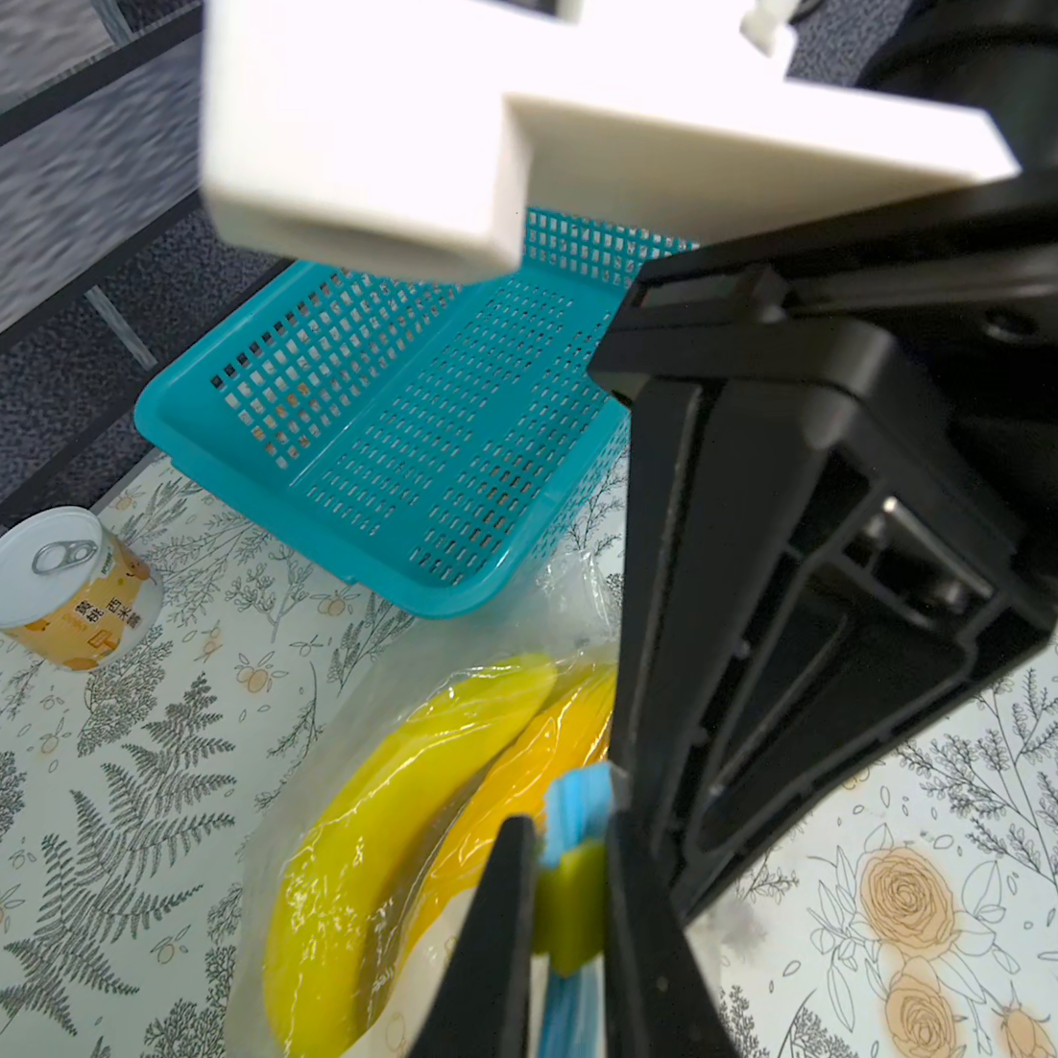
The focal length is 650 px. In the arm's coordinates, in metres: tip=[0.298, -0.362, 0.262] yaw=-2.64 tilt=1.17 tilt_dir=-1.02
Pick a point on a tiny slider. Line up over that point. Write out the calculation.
Tiny slider: at (575, 892)
Where the gripper would land: (559, 844)
Error right in the image ≈ 0.003 m
Error up in the image ≈ -0.007 m
Image right, in the arm's axes = (cos(yaw), sin(yaw)) = (cos(-2.64), sin(-2.64)) = (-0.877, -0.481)
Image up, in the arm's axes = (-sin(yaw), cos(yaw)) = (0.481, -0.877)
Move = error right × image right + error up × image up = 0.003 × (-0.877, -0.481) + (-0.007) × (0.481, -0.877) = (-0.006, 0.005) m
Goal = tip + move = (0.298, -0.362) + (-0.006, 0.005) = (0.292, -0.357) m
Length of the move = √((-0.006)² + 0.005²) = 0.008 m
Already lined up (within 0.02 m)? 0.008 < 0.02, so yes
